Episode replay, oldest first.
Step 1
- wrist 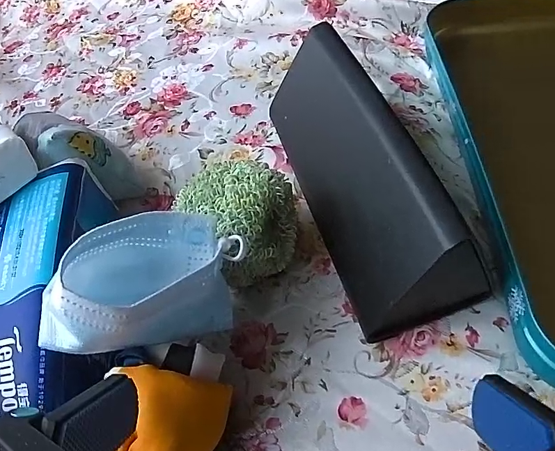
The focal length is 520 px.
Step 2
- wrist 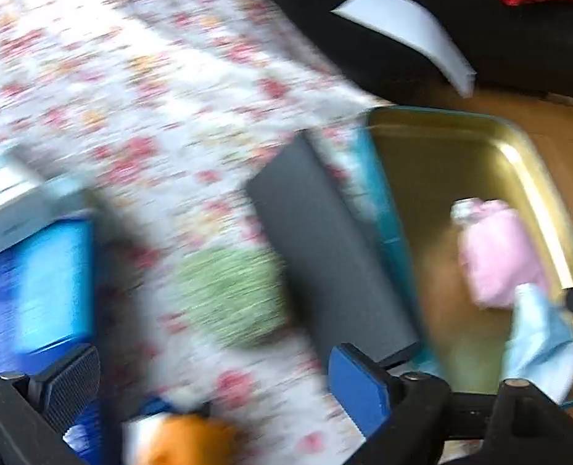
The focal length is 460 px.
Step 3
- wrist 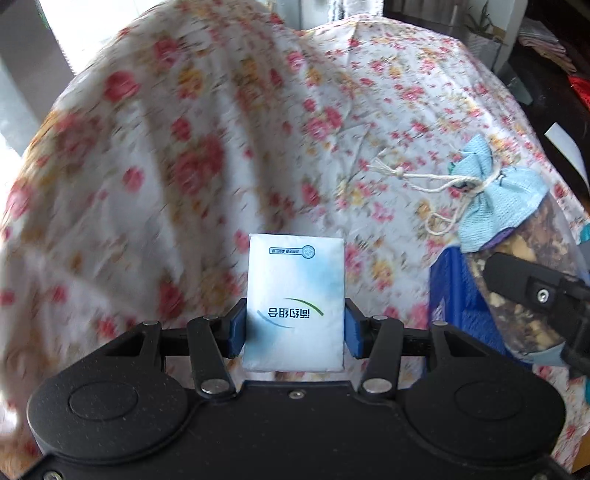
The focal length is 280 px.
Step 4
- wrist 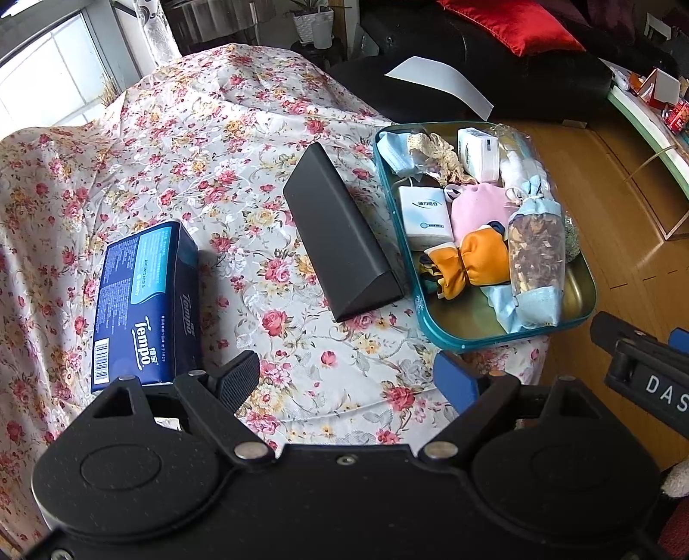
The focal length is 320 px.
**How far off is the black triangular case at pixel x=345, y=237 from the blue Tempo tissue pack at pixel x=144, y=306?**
6.7 in

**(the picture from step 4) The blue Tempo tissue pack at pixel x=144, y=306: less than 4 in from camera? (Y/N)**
N

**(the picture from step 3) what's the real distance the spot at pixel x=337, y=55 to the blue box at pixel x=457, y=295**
16.7 in

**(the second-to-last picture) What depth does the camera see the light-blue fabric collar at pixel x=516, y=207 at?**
3.3 in

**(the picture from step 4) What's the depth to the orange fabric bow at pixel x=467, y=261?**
10.1 in

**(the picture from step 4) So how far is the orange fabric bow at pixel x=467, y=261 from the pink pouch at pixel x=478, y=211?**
2.4 in

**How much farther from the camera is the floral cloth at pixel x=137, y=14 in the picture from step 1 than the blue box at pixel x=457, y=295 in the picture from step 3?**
10.9 in

